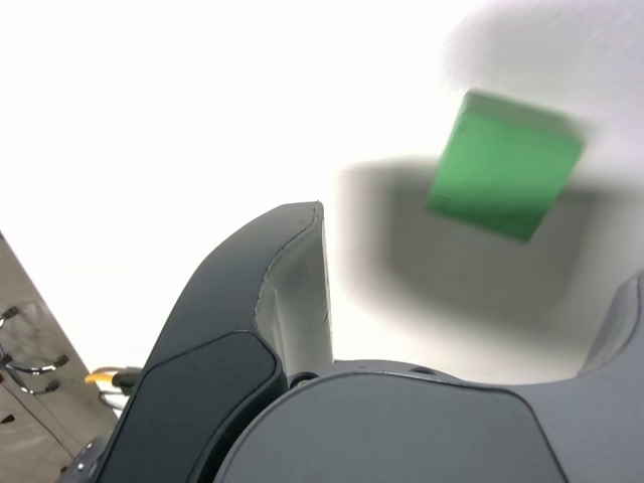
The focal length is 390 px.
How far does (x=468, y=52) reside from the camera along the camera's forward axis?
0.507 feet

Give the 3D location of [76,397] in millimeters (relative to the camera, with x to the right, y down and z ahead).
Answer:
(-1303, 840, 2094)

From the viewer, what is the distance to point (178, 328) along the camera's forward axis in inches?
3.02

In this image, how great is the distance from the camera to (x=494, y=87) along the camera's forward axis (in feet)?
0.516

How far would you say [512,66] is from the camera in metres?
0.152

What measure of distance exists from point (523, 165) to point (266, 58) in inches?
4.82

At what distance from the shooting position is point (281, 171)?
211 mm

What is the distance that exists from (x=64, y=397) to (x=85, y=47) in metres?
2.504

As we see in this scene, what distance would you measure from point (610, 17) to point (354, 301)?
0.173 metres

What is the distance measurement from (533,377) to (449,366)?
0.152 ft

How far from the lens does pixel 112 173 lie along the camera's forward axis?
10.02 inches

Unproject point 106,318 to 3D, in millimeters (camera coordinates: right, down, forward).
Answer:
(-189, 68, 347)

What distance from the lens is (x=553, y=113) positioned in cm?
15.5

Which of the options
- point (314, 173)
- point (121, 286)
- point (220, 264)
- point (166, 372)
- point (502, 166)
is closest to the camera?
point (166, 372)

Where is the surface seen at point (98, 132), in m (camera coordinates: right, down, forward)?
(-0.137, -0.068, 0.241)

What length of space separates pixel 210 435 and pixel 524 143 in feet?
0.411

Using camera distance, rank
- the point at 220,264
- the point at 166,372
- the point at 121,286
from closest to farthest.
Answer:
the point at 166,372
the point at 220,264
the point at 121,286

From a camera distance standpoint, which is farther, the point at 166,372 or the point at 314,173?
the point at 314,173

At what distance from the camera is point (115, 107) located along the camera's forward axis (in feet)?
0.743

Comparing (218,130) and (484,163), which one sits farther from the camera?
(218,130)

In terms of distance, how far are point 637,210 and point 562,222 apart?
1.06 inches

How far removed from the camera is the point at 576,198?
0.551ft
